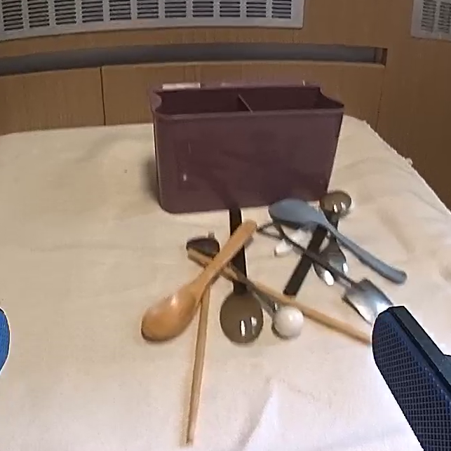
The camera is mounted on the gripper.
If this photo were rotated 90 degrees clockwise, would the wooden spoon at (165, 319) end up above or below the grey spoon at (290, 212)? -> Above
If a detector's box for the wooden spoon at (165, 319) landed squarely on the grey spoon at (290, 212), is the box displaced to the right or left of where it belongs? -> Right
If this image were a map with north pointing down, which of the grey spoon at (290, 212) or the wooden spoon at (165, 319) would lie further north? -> The wooden spoon
